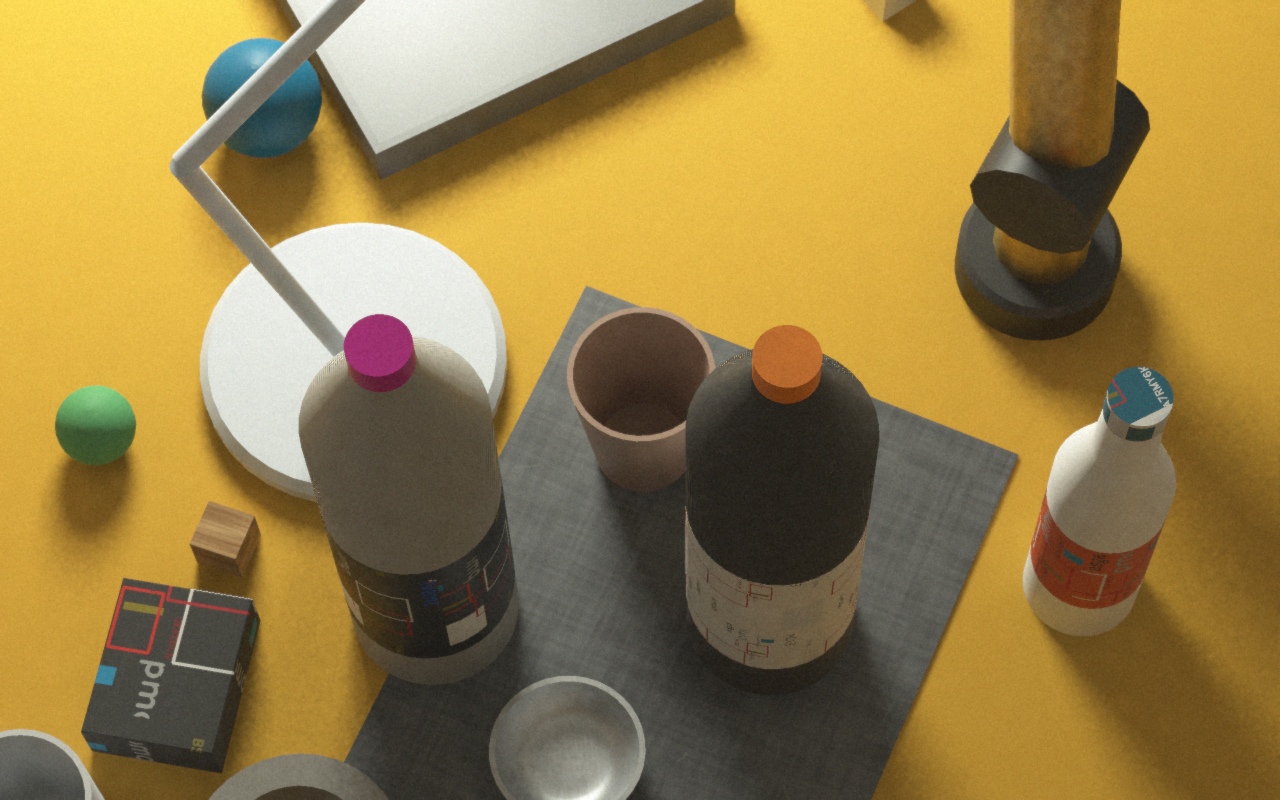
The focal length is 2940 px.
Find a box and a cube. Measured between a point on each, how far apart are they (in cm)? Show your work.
Box: at (171, 675), depth ≈ 149.8 cm
Cube: at (225, 538), depth ≈ 153.6 cm
Offset across the image ≈ 7.2 cm
Depth offset = 153.6 − 149.8 = 3.8 cm
Straight-line distance = √(offset across the image² + depth offset²) = √(7.2² + 3.8²) = 8.1 cm
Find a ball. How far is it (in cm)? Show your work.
Position in the image: (95, 425)
Opposite edges: (55, 425), (135, 425)
Apparent size = 135 − 55 = 80 px
True size ≈ 4.2 cm
Depth = focal length × true size ÷ apparent size = 2940 × 4.2 ÷ 80 = 154.3 cm
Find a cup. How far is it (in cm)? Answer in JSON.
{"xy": [638, 392], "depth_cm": 157.8}
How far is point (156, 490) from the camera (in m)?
1.58
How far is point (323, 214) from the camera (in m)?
1.65
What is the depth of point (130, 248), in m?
1.64
